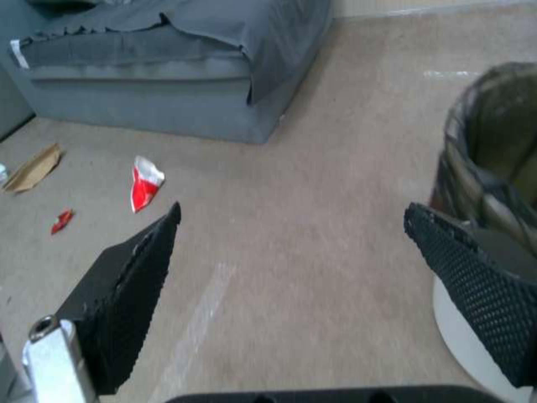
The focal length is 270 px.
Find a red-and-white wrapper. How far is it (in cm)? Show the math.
Position in the image: (144, 182)
Edge pixels: (132, 184), (161, 186)
Size in pixels = √((161 − 132)² + (186 − 184)²) = 29 px
True size ≈ 8.9 cm
Depth = focal length × true size ÷ size in pixels = 270 × 8.9 ÷ 29 = 82.9 cm
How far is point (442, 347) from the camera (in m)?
0.42
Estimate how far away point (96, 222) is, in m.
0.82
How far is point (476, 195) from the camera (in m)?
0.26
